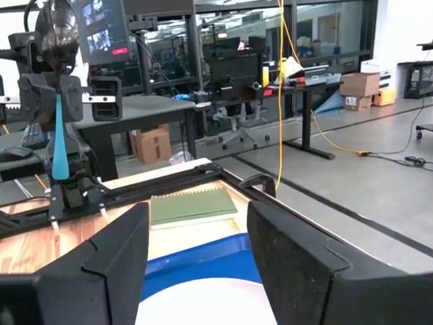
<question>Is the gripper more to the left than the spoon seen at x=58, y=108 is?
1. Yes 2. No</question>
<answer>2. No</answer>
<question>From the tips of the fingers, how far forward along the approach axis is the spoon seen at x=58, y=108?
1. 22 inches 2. 5 inches 3. 11 inches 4. 3 inches</question>
<answer>3. 11 inches</answer>
